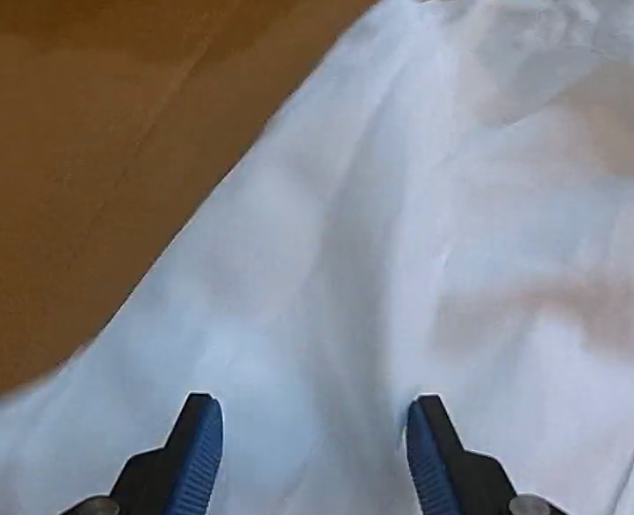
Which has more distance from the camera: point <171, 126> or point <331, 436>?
point <171, 126>
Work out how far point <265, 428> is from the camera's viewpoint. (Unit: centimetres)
14 cm
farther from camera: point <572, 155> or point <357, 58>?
point <357, 58>
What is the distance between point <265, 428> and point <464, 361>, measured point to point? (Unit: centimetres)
6 cm
